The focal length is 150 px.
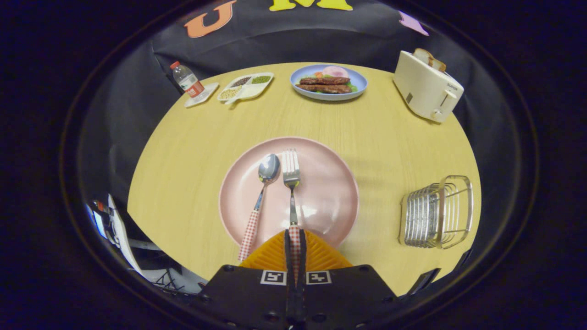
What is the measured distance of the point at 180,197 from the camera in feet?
0.784

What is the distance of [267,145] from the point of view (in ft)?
0.778

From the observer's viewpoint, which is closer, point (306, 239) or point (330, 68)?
point (306, 239)

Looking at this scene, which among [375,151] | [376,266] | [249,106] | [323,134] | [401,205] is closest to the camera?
[376,266]

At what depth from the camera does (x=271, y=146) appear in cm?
23.9

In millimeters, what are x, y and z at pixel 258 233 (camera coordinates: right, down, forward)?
(-58, 111, 192)

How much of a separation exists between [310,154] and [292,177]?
54mm

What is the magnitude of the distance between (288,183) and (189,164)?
24.8 centimetres

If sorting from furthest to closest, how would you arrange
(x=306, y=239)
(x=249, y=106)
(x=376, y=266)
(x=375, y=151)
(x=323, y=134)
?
(x=249, y=106)
(x=323, y=134)
(x=375, y=151)
(x=376, y=266)
(x=306, y=239)

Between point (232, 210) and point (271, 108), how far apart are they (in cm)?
26.3

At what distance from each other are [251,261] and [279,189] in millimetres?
148

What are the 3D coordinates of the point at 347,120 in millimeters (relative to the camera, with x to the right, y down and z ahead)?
(104, -113, 279)

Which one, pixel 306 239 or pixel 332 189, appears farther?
pixel 332 189

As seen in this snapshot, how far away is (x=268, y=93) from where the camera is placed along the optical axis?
348 millimetres

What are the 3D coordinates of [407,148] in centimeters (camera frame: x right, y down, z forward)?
(22.0, -4.6, 23.4)

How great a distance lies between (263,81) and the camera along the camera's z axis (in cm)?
35.2

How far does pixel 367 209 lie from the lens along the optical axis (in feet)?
0.639

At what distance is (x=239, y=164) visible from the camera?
0.226m

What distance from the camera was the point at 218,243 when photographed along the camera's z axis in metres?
0.194

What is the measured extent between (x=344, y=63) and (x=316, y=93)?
430mm

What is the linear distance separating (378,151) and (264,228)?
0.242 meters

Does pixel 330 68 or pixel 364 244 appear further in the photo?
pixel 330 68

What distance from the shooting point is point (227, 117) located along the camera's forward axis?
1.061 feet
